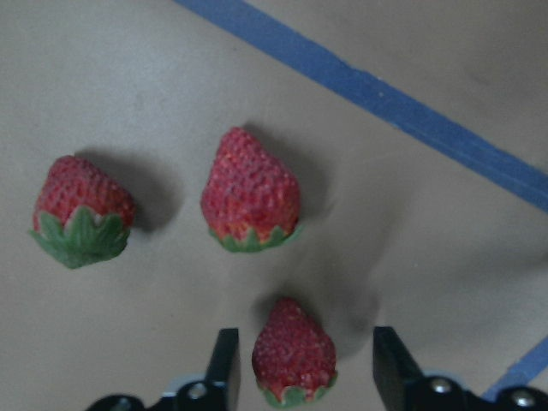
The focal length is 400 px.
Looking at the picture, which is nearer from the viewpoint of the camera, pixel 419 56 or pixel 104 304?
pixel 419 56

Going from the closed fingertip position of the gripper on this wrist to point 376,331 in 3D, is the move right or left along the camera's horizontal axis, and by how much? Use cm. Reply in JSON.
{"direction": "right", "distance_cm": 2.6}

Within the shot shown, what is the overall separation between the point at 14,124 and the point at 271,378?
0.420 ft

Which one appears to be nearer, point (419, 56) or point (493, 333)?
point (419, 56)

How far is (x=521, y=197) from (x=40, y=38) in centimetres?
16.4

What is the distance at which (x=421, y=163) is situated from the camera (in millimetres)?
128

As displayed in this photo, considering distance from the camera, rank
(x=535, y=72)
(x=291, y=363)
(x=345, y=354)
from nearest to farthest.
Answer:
(x=535, y=72), (x=291, y=363), (x=345, y=354)

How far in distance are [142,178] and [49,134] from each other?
0.037m

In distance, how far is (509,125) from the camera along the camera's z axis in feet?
0.394

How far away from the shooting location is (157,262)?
0.515 ft

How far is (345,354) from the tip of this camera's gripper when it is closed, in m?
0.017

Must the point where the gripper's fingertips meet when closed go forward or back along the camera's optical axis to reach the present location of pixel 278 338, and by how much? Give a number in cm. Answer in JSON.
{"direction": "back", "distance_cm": 2.1}

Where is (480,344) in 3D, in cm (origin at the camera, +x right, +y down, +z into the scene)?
(7.8, 5.2, 15.1)

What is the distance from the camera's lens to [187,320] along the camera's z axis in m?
0.166

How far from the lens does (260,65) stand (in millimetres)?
123

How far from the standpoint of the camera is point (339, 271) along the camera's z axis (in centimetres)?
14.7

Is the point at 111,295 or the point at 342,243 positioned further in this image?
the point at 111,295

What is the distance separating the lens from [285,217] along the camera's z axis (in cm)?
11.8

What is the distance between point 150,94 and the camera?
0.131 meters

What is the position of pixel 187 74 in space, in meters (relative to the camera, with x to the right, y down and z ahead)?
(-0.028, -0.042, 0.127)

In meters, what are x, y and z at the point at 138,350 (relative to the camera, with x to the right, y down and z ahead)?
(-0.061, 0.064, 0.176)

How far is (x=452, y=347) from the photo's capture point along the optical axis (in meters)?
0.153

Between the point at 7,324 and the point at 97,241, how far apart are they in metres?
0.098

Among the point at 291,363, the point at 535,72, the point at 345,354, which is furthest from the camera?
the point at 345,354

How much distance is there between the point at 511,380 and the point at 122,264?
0.161 meters

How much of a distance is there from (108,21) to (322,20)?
0.067 meters

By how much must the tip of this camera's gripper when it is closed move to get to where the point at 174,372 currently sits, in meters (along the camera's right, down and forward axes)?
(-0.058, 0.016, 0.018)
